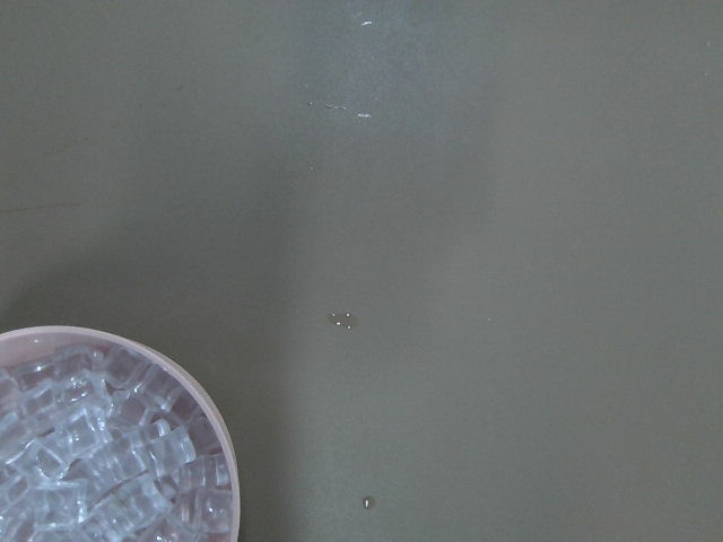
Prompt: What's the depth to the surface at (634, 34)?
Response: ~408 millimeters

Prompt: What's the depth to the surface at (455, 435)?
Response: ~387 millimeters

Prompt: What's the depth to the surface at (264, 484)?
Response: ~379 millimeters

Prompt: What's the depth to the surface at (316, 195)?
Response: ~390 millimeters

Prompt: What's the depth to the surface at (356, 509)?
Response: ~382 millimeters

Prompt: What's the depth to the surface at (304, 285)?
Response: ~387 millimeters

